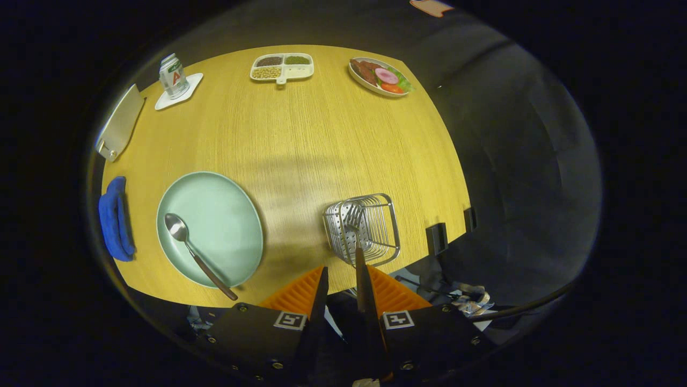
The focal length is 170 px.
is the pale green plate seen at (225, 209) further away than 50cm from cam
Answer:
no
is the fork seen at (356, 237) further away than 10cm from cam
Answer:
yes
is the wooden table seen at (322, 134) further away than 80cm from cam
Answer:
no
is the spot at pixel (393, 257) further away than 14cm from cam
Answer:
yes
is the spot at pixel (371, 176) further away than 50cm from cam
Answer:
no
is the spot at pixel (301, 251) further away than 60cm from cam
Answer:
no
